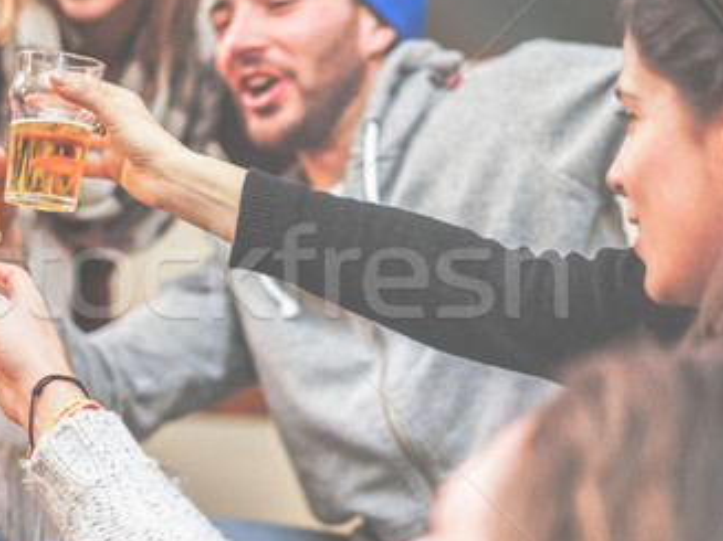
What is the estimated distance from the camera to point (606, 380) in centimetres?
54

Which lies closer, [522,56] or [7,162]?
[7,162]

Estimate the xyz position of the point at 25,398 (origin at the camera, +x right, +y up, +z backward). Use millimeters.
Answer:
(-247, -95, -909)

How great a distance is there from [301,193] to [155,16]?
782mm

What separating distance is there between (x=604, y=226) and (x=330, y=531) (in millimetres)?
588

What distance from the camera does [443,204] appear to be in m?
1.59

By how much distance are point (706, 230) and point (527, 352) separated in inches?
9.3

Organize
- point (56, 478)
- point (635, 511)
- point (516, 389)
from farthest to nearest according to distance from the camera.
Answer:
point (516, 389)
point (56, 478)
point (635, 511)

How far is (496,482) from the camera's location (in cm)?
53

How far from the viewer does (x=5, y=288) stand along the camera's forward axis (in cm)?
101

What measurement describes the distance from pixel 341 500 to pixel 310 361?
0.19 meters

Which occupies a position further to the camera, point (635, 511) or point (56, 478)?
point (56, 478)

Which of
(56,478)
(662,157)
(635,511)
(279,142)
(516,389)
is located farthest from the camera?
(279,142)

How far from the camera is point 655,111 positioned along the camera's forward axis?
1.05 m

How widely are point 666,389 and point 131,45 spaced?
4.56 ft

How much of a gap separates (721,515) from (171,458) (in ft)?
4.63

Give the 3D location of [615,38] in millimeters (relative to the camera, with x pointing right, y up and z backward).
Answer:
(272, 249, -1375)

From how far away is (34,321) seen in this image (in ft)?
3.12

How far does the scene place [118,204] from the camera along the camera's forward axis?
1.81 m

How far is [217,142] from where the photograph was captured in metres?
1.81

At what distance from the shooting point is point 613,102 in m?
1.49

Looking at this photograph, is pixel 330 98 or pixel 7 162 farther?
pixel 330 98

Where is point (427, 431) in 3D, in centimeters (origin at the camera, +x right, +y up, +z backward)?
(8, -20, -159)
